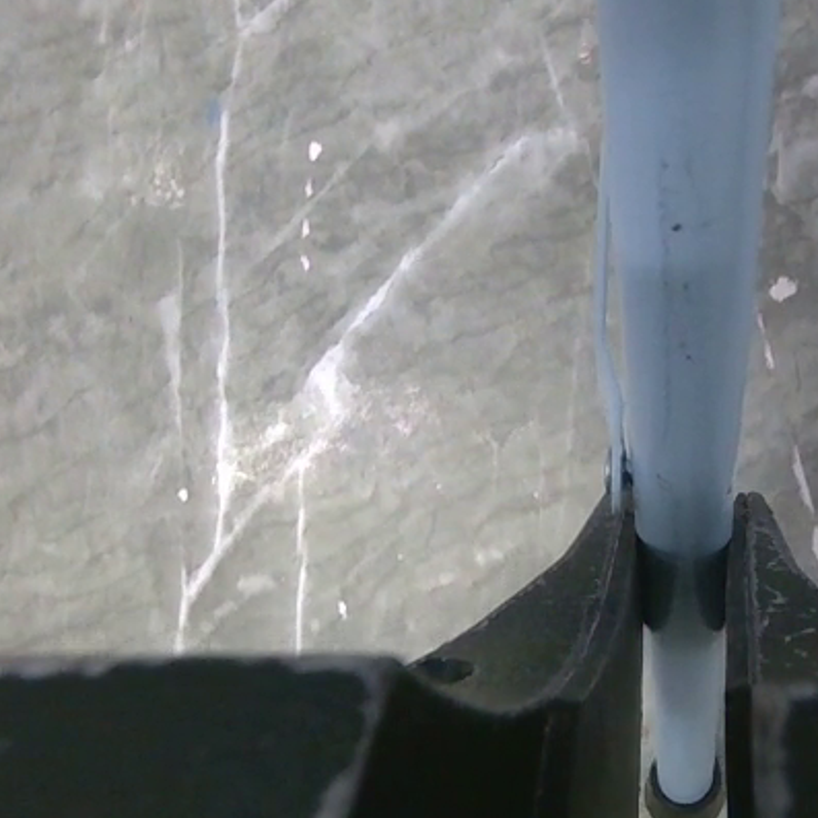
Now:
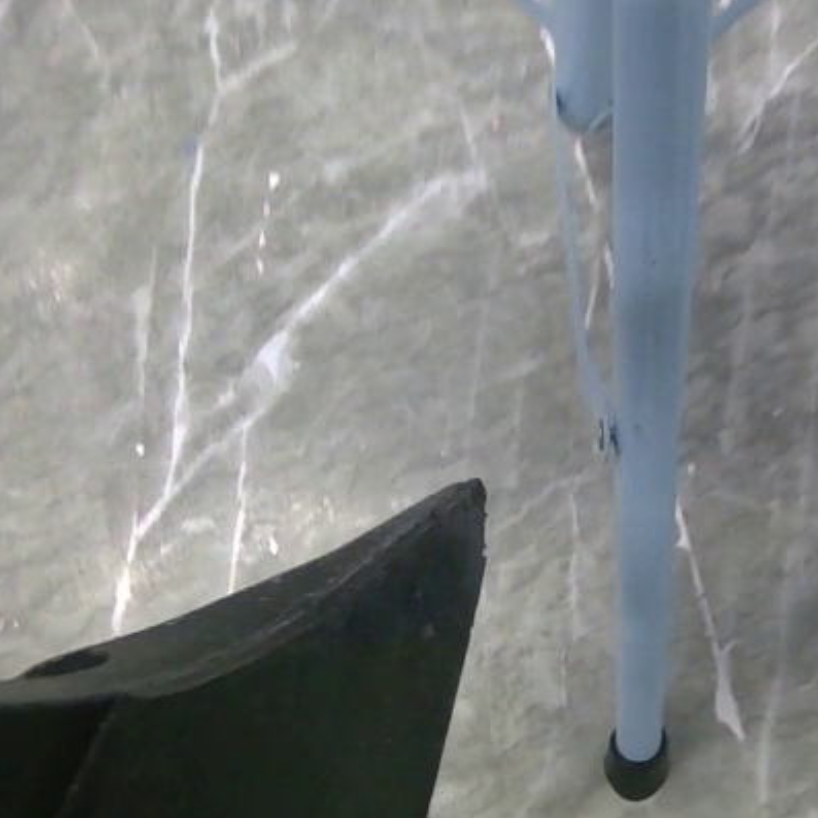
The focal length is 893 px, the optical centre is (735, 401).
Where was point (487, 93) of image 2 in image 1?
[574, 20]
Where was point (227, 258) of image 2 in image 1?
[266, 254]
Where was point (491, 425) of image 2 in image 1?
[593, 458]
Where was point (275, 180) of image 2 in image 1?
[316, 150]
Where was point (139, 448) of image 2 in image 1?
[181, 493]
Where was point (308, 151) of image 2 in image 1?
[354, 109]
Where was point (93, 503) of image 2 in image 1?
[136, 560]
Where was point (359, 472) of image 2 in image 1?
[438, 518]
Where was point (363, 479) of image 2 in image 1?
[443, 526]
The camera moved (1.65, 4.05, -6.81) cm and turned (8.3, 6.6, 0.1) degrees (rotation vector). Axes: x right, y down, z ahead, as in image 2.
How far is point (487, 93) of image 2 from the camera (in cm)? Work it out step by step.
Same point in image 1: (574, 20)
Lens distortion: small
Without the rotation = (574, 20) rotated by (-8.3, -6.6, -0.1) degrees = (475, 157)
Parallax in y = 157 - 93 = 64 px
Pixels from centre = 157 - 401 = -244 px
Depth = (focal length * move down - pixels from centre * move ahead) / parallax = (893 * 4.05 - (-244) * (-6.81)) / 64 = (3616.65 - 1661.64) / 64 = 1955.01 / 64 = 30.5 cm
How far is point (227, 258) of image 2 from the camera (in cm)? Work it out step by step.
Same point in image 1: (266, 254)
Lens distortion: small
Without the rotation = (266, 254) rotated by (-8.3, -6.6, -0.1) degrees = (133, 380)
Parallax in y = 380 - 258 = 122 px
Pixels from centre = 380 - 401 = -21 px
Depth = (focal length * move down - pixels from centre * move ahead) / parallax = (893 * 4.05 - (-21) * (-6.81)) / 122 = (3616.65 - 143.01) / 122 = 3473.64 / 122 = 28.5 cm
